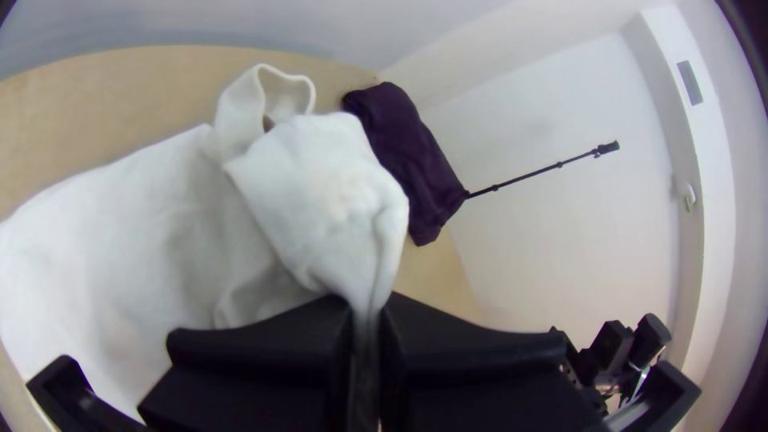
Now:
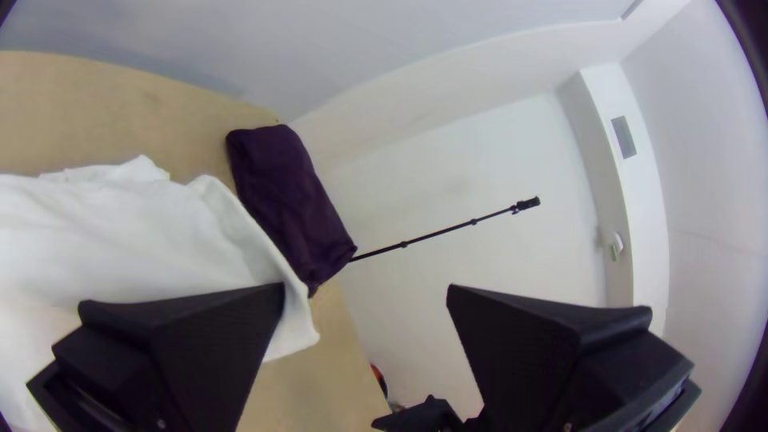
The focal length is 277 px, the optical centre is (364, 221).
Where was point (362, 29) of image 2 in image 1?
out of view
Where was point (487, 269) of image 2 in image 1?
[572, 213]
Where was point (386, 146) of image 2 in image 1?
[466, 92]
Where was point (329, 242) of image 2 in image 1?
[445, 188]
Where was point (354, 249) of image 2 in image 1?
[466, 193]
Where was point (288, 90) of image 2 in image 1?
[374, 47]
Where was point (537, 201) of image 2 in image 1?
[616, 145]
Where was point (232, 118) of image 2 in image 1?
[339, 80]
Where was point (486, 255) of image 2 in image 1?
[571, 199]
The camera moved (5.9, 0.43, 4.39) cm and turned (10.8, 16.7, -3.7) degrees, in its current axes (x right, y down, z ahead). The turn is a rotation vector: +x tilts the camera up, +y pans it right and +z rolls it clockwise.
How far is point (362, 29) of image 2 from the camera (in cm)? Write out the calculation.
In image 1: out of view, so can't triangulate
Depth by eye ≈ 49.6 cm
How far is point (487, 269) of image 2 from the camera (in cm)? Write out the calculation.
In image 1: (572, 213)
Lens distortion: too large to triangulate
Depth by eye ≈ 153.4 cm
